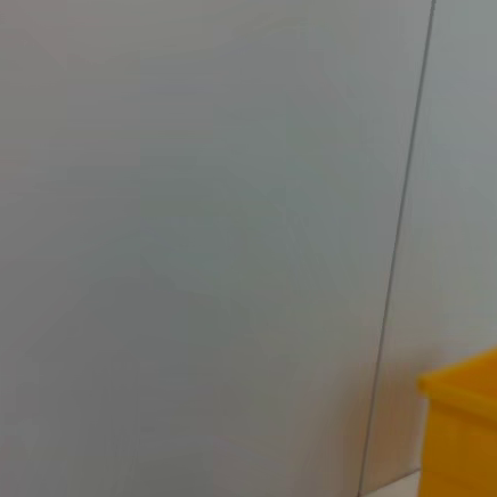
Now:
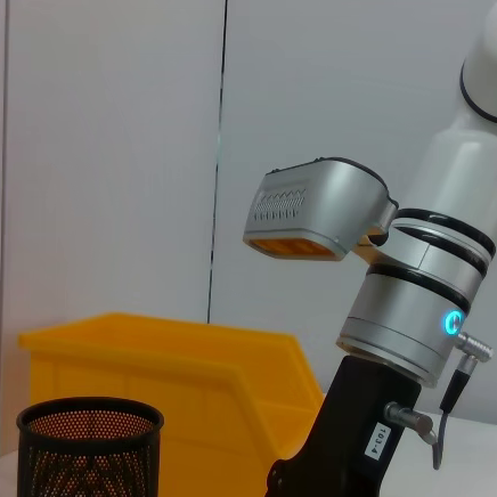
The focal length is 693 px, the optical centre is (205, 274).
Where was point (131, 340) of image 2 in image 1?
out of view
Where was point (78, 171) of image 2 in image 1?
[477, 166]
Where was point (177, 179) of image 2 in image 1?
out of view
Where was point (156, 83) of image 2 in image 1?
out of view
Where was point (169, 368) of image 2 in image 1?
out of view
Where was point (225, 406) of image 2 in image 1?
out of view
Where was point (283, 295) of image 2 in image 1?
out of view
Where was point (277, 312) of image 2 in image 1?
out of view
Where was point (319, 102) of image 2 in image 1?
out of view
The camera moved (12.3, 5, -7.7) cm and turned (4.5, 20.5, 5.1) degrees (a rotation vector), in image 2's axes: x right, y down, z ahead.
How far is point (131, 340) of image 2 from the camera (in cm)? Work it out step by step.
In image 1: out of view, so can't triangulate
Depth ≈ 64.3 cm
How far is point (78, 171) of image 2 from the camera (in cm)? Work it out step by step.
In image 1: (477, 166)
Lens distortion: small
Corrected for the turn = (477, 166) rotated by (-4.5, -20.5, -5.1) degrees = (208, 216)
Disparity in x = 208 - 78 = 130 px
Pixels from centre = 208 - 205 = 3 px
Depth = (focal length × move right - pixels from centre × move ahead) / disparity = (693 × 12.3 - 3 × (-7.7)) / 130 = (8523.9 - (-23.1)) / 130 = 8547 / 130 = 65.7 cm
